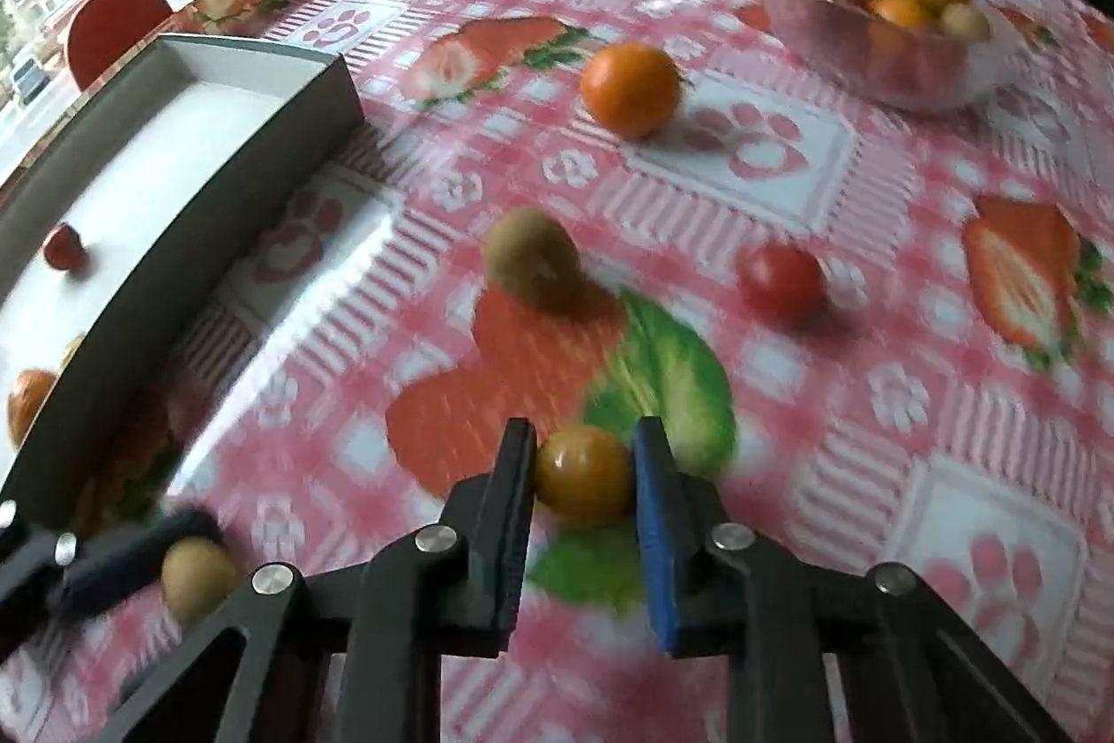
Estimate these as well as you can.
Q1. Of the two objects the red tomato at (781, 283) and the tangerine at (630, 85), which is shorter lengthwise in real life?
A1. The red tomato

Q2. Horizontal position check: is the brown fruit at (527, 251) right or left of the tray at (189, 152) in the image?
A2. Right

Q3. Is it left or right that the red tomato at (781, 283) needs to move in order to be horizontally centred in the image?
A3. Left

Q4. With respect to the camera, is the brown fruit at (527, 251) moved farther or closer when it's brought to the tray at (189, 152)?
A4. Farther

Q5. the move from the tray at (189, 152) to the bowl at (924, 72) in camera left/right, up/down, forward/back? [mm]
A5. Right by 338 millimetres / up by 14 millimetres / back by 48 millimetres

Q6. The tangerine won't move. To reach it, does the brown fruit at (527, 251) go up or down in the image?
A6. Up

